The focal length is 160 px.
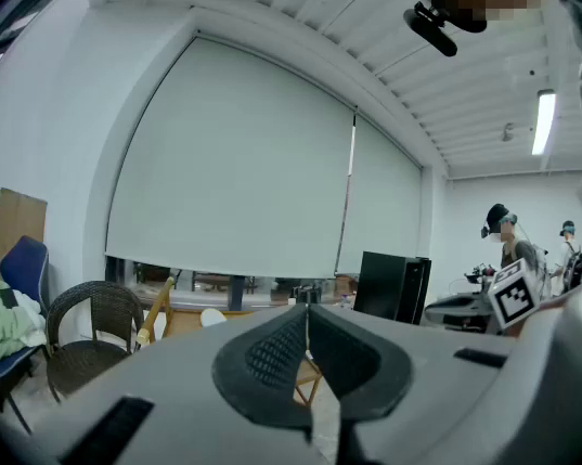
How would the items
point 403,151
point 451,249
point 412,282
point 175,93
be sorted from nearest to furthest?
point 175,93, point 412,282, point 403,151, point 451,249

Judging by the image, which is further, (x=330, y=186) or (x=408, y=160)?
(x=408, y=160)

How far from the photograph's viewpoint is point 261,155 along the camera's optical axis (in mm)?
1128

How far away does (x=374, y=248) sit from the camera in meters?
1.752

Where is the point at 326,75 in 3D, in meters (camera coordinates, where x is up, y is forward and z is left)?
(1.589, 1.224, -0.331)

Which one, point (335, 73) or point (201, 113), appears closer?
point (201, 113)

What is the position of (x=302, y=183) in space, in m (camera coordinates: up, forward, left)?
(0.397, 1.290, -0.094)

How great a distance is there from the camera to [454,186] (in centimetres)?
256.8

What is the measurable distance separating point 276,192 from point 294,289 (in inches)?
30.93

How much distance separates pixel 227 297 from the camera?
1362 millimetres

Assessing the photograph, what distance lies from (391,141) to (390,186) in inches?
28.57

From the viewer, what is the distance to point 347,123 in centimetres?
149.7

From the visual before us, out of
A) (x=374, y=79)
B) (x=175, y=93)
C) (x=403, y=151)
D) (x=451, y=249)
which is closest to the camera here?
(x=175, y=93)

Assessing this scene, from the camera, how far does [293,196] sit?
49.48 inches

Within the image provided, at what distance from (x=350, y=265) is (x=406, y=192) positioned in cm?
161.7

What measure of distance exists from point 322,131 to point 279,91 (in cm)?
53.3

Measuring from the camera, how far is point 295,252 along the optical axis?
4.216 ft

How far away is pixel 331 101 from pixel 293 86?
44.9cm

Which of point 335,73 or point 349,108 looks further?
point 349,108

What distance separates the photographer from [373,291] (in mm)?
1112

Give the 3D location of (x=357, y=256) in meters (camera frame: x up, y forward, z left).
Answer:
(-0.254, 1.611, -0.683)

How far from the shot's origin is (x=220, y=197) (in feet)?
3.361

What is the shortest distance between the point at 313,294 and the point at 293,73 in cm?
204.5
